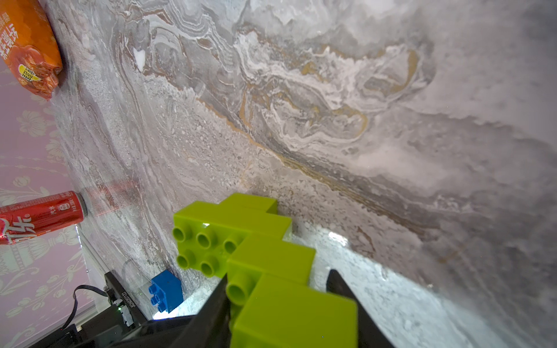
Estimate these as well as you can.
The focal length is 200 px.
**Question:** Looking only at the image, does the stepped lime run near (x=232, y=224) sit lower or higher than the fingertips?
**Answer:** higher

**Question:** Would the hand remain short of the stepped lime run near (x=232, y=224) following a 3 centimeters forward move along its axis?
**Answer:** no

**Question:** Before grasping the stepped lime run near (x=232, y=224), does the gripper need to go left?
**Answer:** yes

